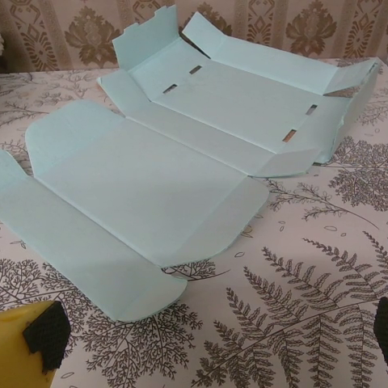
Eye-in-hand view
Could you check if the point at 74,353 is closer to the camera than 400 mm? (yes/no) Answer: Yes.
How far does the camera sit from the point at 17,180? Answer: Its depth is about 258 mm.
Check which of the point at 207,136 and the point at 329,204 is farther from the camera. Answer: The point at 207,136 is more distant.
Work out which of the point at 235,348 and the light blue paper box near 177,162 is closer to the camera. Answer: Closer: the point at 235,348
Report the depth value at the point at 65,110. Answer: 288 mm or so.
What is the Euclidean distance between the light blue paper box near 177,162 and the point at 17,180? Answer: 126 mm
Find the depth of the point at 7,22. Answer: Maybe 392 mm.
